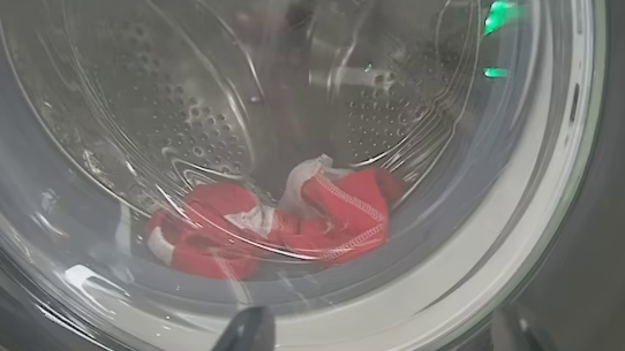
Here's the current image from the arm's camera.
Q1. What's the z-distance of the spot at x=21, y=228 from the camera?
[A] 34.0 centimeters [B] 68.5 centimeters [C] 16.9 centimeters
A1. A

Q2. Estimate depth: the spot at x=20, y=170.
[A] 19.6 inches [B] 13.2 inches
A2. B

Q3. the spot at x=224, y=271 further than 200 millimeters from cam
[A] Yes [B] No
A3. A

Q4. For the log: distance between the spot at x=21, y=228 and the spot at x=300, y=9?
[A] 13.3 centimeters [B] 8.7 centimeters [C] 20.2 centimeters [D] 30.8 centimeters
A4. C

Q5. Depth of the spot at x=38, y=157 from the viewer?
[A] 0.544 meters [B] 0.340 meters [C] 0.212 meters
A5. B

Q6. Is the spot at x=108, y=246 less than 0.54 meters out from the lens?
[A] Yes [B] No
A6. A

